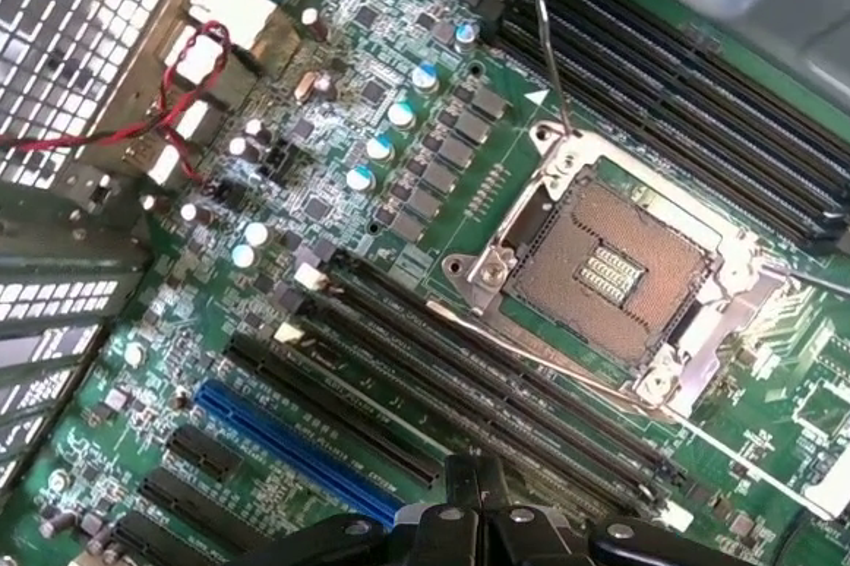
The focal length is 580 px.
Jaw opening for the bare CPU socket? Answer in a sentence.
The physical width of the bare CPU socket comes out to 58 mm.

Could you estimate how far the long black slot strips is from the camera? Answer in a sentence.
The long black slot strips sits 205 mm from the camera.

